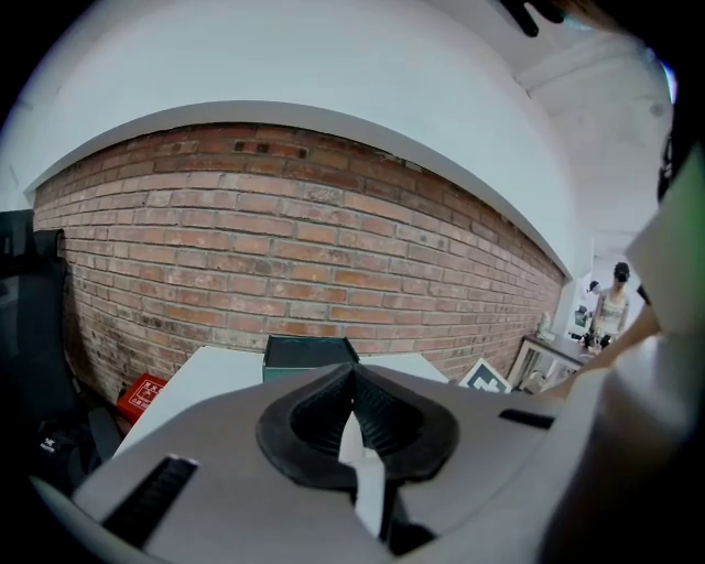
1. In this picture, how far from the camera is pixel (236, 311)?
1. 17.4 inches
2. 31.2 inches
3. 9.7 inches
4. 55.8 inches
1
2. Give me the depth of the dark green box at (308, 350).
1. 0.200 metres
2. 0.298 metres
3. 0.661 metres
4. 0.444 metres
4
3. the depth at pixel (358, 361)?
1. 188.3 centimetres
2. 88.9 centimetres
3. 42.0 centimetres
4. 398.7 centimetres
3
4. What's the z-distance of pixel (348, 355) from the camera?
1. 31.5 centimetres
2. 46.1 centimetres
2
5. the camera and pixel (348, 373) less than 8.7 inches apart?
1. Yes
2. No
1
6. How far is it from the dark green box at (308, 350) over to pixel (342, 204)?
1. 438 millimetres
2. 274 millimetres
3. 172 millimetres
1
